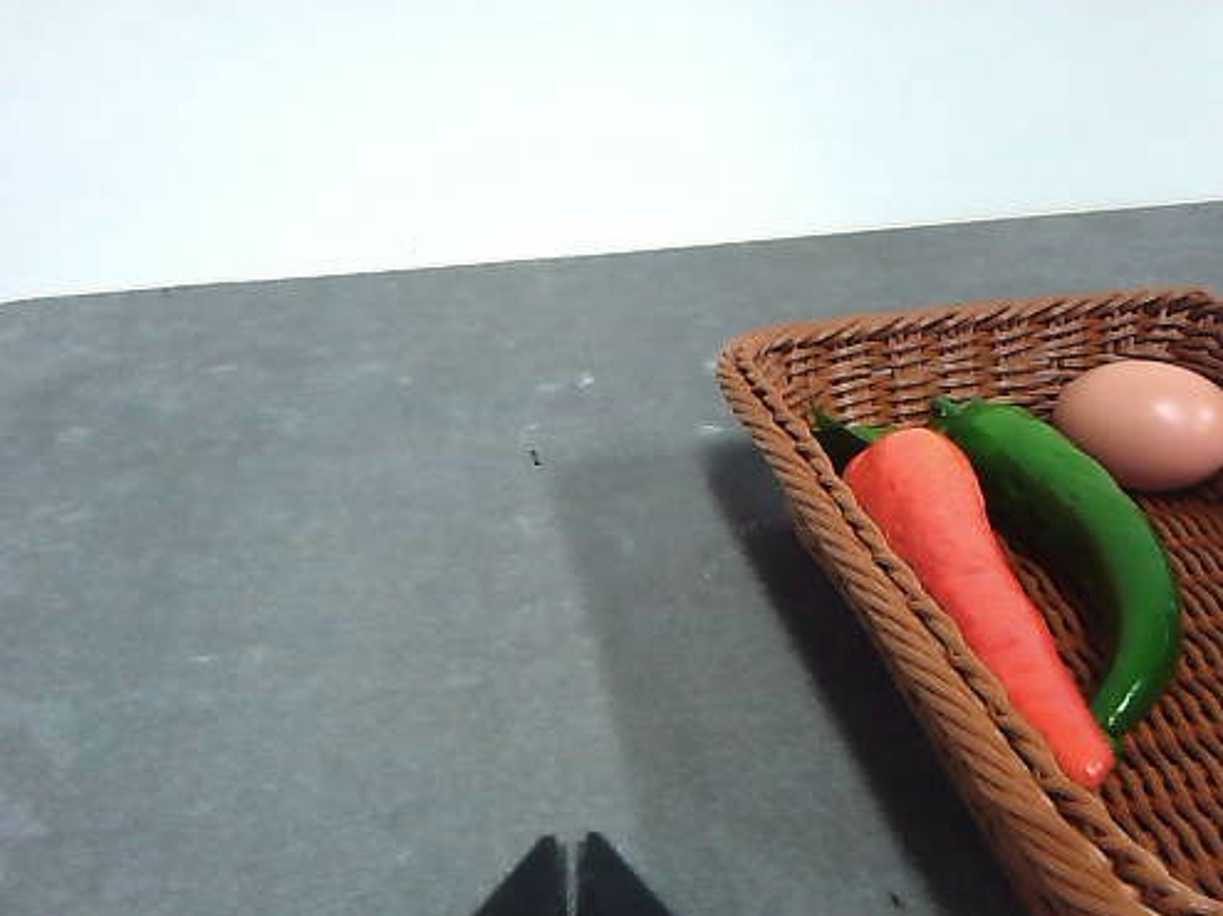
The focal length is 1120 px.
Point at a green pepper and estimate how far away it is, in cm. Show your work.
Position in the image: (1058, 501)
Edges: (1042, 561), (1140, 508)
Apparent size = sqrt((1140 - 1042)^2 + (561 - 508)^2) = 111 px
Real size: about 3.4 cm
Distance = focal length * real size / apparent size = 1120 * 3.4 / 111 = 34.3 cm
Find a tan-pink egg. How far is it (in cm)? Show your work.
Position in the image: (1152, 419)
Edges: (1094, 369), (1213, 473)
Apparent size = sqrt((1213 - 1094)^2 + (473 - 369)^2) = 158 px
Real size: about 5.3 cm
Distance = focal length * real size / apparent size = 1120 * 5.3 / 158 = 37.6 cm
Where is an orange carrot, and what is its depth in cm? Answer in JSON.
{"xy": [914, 481], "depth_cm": 33.8}
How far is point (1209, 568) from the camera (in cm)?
35.7
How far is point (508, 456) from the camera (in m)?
0.484
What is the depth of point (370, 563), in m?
0.416
